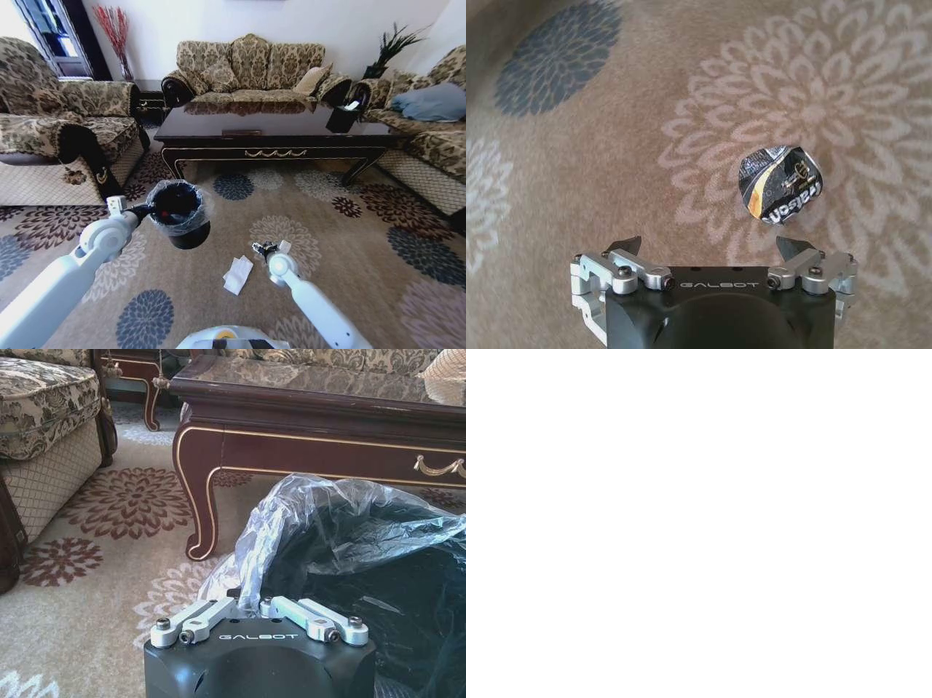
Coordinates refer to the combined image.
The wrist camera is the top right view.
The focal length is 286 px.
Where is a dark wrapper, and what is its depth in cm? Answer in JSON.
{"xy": [780, 184], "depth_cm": 32.1}
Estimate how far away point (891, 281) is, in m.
0.276
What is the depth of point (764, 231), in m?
0.341
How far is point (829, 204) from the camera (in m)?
0.326
